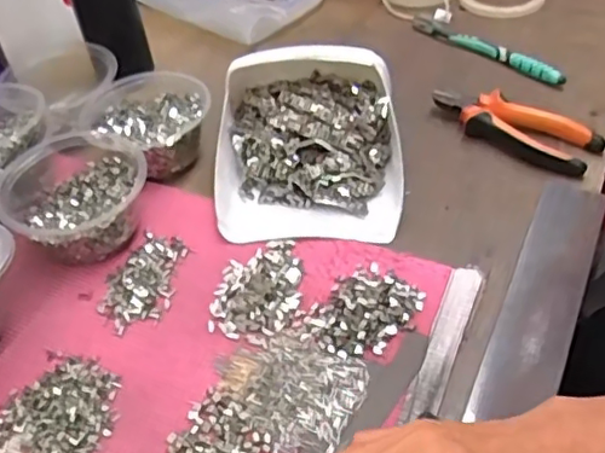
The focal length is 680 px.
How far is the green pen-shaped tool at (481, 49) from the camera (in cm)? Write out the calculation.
Edges: (414, 21), (566, 81)
Physical size parallel to the image plane ≈ 17.1 cm
Size in pixels = √((566 - 414)² + (81 - 21)²) = 163 px
Depth = focal length · physical size / size in pixels = 680 · 17.1 / 163 = 71.3 cm
